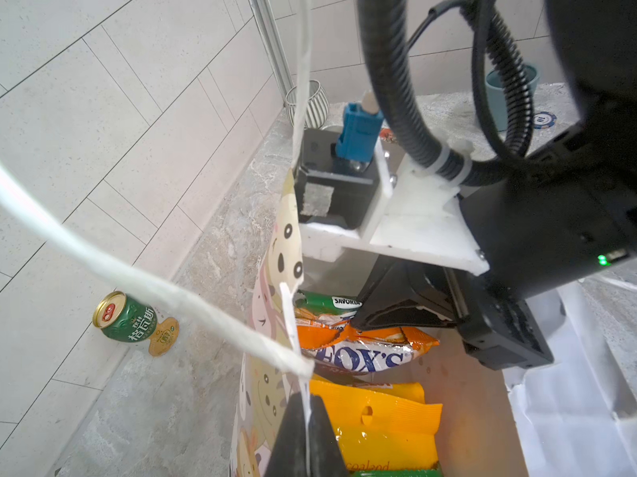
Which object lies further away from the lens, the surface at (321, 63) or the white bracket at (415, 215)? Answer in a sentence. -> The surface at (321, 63) is further.
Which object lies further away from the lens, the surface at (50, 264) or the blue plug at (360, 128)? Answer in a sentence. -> The surface at (50, 264) is further.
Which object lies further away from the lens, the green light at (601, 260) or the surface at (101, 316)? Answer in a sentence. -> The surface at (101, 316) is further.
